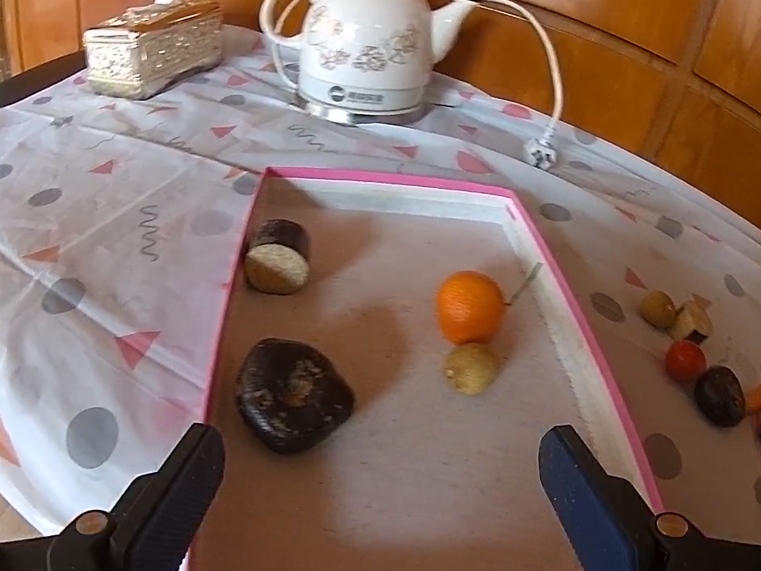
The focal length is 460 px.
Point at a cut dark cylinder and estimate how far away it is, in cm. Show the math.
Position in the image: (274, 262)
Edge pixels: (276, 219), (276, 294)
Span in pixels = 294 - 219 = 75 px
True span ≈ 4.1 cm
Distance = focal length × true span / span in pixels = 460 × 4.1 / 75 = 25.1 cm
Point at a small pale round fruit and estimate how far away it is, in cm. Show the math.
Position in the image: (473, 366)
Edge pixels: (452, 386), (489, 348)
Span in pixels = √((489 - 452)² + (386 - 348)²) = 53 px
True span ≈ 2.5 cm
Distance = focal length × true span / span in pixels = 460 × 2.5 / 53 = 21.7 cm
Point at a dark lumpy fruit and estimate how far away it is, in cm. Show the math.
Position in the image: (291, 396)
Edge pixels: (253, 347), (323, 439)
Span in pixels = √((323 - 253)² + (439 - 347)²) = 116 px
True span ≈ 4.7 cm
Distance = focal length × true span / span in pixels = 460 × 4.7 / 116 = 18.6 cm
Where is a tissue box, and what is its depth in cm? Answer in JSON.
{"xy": [146, 47], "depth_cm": 42.3}
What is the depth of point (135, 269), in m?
0.252
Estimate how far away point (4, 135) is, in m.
0.369
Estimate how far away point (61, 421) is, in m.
0.174
